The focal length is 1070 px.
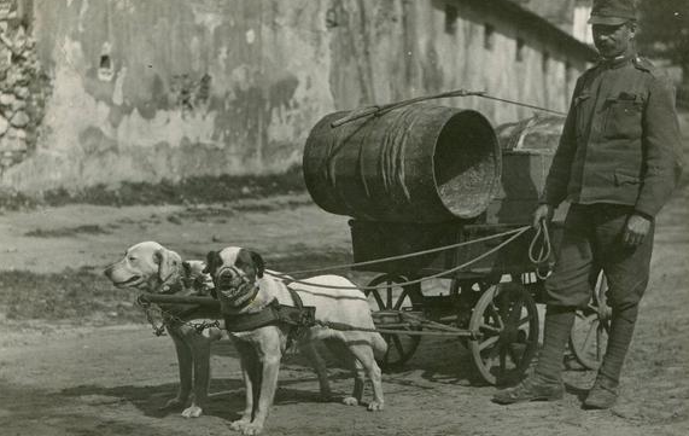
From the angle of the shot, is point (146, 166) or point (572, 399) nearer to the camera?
point (572, 399)

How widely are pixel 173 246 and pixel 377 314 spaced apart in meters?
6.49

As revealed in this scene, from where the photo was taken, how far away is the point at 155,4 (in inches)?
645

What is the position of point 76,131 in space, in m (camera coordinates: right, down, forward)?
(-3.79, -1.23, 15.17)

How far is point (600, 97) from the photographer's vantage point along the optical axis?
634 centimetres

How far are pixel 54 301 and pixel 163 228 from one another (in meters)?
3.92

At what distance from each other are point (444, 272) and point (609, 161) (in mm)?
1298

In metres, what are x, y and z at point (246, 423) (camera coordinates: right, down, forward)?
(-0.53, 1.11, 5.77)

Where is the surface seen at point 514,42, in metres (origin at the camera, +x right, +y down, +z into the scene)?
(5.16, -5.31, 32.59)

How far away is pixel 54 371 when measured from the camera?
751cm

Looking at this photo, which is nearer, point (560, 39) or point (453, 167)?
point (453, 167)

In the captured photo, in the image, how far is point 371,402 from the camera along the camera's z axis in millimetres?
6415

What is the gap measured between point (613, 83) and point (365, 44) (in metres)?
16.4

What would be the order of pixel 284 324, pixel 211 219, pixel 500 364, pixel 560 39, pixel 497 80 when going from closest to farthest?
pixel 284 324 → pixel 500 364 → pixel 211 219 → pixel 497 80 → pixel 560 39

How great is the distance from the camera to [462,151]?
735 cm

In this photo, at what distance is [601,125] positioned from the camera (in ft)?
20.7

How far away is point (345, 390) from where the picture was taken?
7.03m

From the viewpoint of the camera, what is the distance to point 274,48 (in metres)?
19.0

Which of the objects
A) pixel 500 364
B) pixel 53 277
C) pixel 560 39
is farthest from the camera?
pixel 560 39

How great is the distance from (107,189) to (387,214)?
9218 mm

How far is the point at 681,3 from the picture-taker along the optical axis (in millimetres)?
32213

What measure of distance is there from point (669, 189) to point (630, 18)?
3.31 feet

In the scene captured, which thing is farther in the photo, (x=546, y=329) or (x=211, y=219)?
(x=211, y=219)
